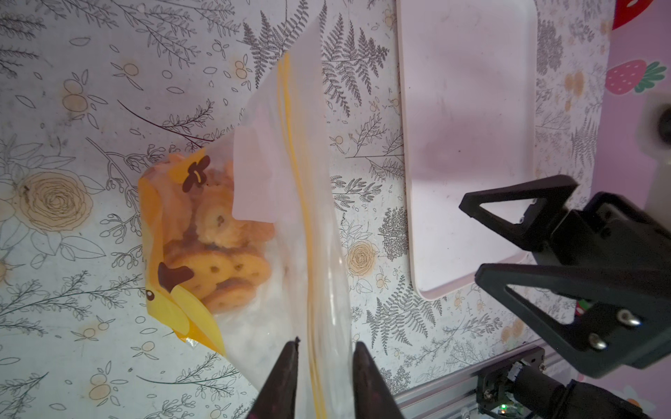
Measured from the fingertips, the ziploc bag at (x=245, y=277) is ten centimetres away.
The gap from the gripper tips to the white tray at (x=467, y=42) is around thirty-nine centimetres.
